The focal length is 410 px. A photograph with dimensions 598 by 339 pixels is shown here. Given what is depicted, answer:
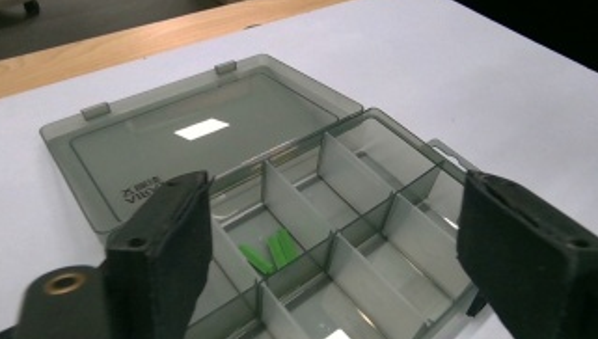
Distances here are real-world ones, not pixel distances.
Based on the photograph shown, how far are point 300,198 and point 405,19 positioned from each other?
34.6cm

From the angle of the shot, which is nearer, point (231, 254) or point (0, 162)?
point (231, 254)

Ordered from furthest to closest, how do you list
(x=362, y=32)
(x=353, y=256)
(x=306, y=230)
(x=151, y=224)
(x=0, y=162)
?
1. (x=362, y=32)
2. (x=0, y=162)
3. (x=306, y=230)
4. (x=353, y=256)
5. (x=151, y=224)

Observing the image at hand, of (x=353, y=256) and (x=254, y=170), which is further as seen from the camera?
(x=254, y=170)

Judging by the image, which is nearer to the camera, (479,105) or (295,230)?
(295,230)

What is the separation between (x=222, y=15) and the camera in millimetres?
487

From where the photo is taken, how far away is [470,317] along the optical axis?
230mm

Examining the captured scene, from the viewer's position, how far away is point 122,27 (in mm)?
1530

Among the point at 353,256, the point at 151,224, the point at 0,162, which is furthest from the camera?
the point at 0,162

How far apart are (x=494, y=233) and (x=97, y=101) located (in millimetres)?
325

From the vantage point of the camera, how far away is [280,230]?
25.6 centimetres

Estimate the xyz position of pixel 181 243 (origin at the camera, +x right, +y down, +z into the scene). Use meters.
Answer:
(-0.023, 0.014, 0.078)

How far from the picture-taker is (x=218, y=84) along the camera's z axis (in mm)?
350

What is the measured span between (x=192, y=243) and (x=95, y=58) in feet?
1.272

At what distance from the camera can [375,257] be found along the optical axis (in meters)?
0.251

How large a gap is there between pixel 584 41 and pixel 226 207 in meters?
0.776

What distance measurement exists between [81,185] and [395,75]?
0.293 metres

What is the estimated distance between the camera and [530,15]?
80.3cm

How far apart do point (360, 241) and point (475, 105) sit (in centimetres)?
20.7

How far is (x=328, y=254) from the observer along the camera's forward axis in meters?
0.226

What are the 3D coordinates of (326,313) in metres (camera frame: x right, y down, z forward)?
(0.015, 0.080, 0.222)

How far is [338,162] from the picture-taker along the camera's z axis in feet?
0.884

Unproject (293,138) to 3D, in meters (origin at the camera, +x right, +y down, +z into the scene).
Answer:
(-0.004, -0.023, 0.312)
